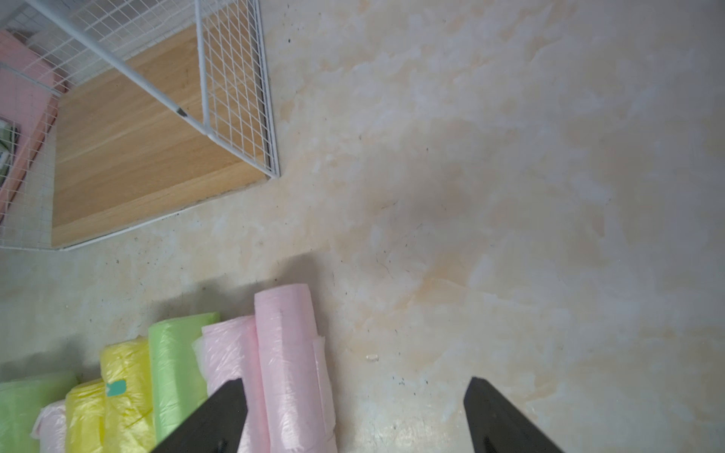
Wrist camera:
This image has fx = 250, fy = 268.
Which is closer to the camera if you compare pixel (288, 96) and pixel (420, 370)? Answer: Pixel (420, 370)
ok so pixel (343, 114) and pixel (384, 422), which one is further away from the camera in this shot Answer: Pixel (343, 114)
How far away from the viewer does pixel (483, 368) sit in meters? Answer: 0.176 m
How far is pixel (386, 433) from me, looking through this camera in meters? Answer: 0.190 m
Pixel (582, 142) is how far from the camera in meters? Answer: 0.174 m
If I drew a straight line from pixel (288, 96) to pixel (483, 368), how long would it be in meters? Answer: 0.268 m
